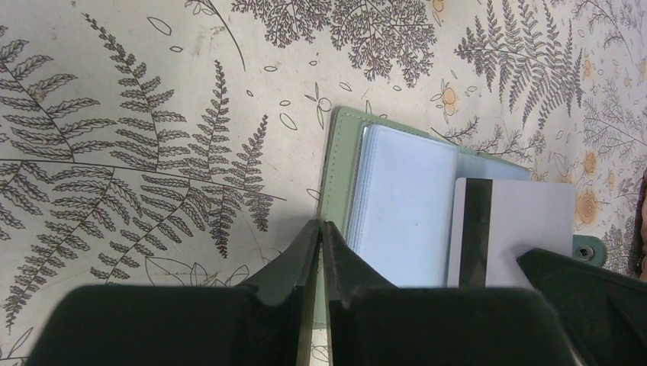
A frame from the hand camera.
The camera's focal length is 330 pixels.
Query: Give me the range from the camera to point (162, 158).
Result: Approximately 12.1 centimetres
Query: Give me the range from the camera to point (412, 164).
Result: Approximately 17.0 centimetres
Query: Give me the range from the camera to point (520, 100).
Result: Approximately 23.1 centimetres
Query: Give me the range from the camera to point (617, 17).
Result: Approximately 30.1 centimetres
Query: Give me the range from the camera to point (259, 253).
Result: Approximately 14.0 centimetres
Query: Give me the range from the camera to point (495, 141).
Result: Approximately 21.7 centimetres
